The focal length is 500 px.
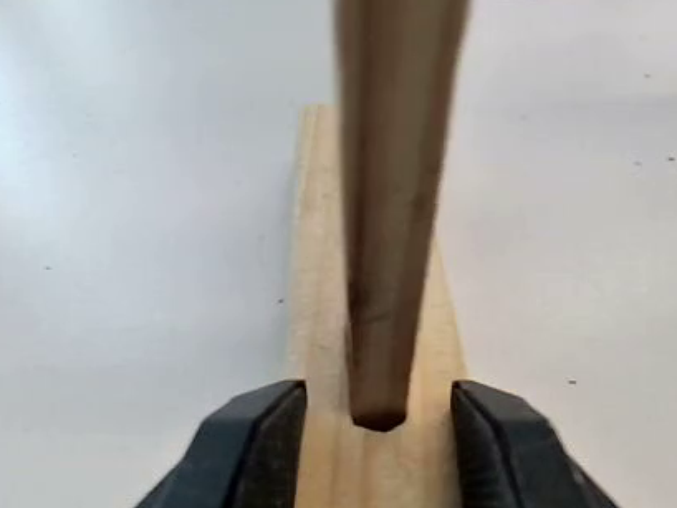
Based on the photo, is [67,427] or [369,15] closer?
[369,15]

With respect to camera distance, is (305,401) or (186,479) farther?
(305,401)

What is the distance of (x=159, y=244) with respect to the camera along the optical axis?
0.167 m

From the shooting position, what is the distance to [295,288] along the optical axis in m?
0.129

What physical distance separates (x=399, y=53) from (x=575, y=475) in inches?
2.13

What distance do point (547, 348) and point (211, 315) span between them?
3.54 inches

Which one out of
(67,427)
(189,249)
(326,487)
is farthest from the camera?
(189,249)

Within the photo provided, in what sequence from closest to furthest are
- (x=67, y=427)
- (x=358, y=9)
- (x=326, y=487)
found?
(x=358, y=9), (x=326, y=487), (x=67, y=427)

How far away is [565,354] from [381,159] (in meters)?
0.085

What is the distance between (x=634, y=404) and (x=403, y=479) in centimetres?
6.0

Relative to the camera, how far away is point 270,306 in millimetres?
141

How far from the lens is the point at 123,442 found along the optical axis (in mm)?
114

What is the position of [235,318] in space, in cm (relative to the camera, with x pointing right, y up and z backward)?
(-2.8, -1.8, -13.9)

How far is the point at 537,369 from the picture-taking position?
0.381 ft

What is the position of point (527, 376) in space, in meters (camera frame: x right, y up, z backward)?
(0.045, -0.029, -0.115)

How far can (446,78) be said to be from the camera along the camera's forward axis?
0.190 ft

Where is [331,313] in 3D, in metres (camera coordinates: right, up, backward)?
(-0.002, -0.014, -0.117)

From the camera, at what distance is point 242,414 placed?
7.4cm

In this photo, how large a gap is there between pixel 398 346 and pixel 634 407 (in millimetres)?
65

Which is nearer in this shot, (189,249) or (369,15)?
(369,15)

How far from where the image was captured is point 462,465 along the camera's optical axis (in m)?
0.083

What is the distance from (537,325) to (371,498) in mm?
67

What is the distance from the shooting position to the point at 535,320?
12.8 cm
